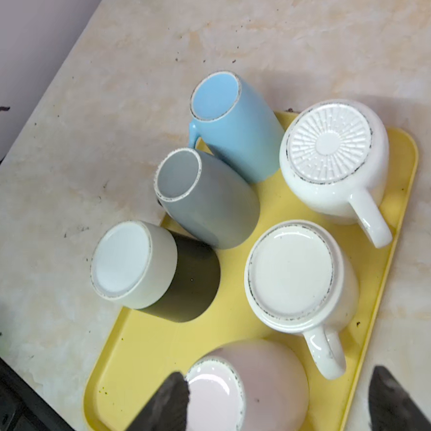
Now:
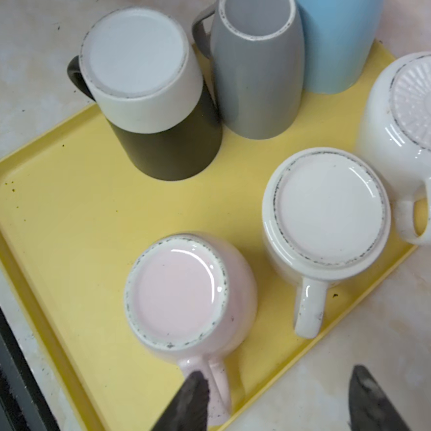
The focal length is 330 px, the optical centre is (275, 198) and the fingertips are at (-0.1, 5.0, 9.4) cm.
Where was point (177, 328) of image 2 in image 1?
out of view
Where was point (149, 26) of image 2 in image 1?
[122, 234]
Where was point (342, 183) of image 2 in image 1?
[290, 246]
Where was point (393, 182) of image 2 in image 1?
[338, 213]
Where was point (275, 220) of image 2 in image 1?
[258, 306]
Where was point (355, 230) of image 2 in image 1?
[316, 274]
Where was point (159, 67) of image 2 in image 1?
[139, 256]
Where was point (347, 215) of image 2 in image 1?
[305, 267]
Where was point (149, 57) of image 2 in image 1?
[130, 253]
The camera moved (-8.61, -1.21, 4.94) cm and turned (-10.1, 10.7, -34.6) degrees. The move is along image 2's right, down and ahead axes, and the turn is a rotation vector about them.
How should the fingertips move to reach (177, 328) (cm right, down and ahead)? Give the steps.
In image 1: out of view, so can't triangulate
Depth ≈ 16.3 cm
Right of the camera ≈ -4.9 cm
Down from the camera ≈ 6.0 cm
Offset = (right, down, depth) − fingertips = (-4.9, 6.0, 16.3) − (-0.1, 5.0, 9.4) = (-4.8, 1.0, 6.9) cm
If I closed now, would that point be between the fingertips? no
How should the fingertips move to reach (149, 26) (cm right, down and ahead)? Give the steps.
In image 1: (122, 234)
Lens distortion: small
Corrected for the turn = (122, 234) rotated by (10.1, -10.7, 34.6) degrees = (64, 54)
Disparity in x = 64 − 149 = -85 px
Pixels from centre = 64 − 275 = -211 px
Depth = (focal length × move right − pixels from centre × move ahead) ÷ disparity = (330 × (-8.61) − (-211) × 4.94) ÷ (-85) = (-2841.3 − (-1042.34)) ÷ (-85) = -1798.96 ÷ (-85) = 21.2 cm
Right of the camera ≈ -8.1 cm
Down from the camera ≈ -10.4 cm
Offset = (right, down, depth) − fingertips = (-8.1, -10.4, 21.2) − (-0.1, 5.0, 9.4) = (-8.0, -15.4, 11.8) cm
If I closed now, would that point be between the fingertips? no
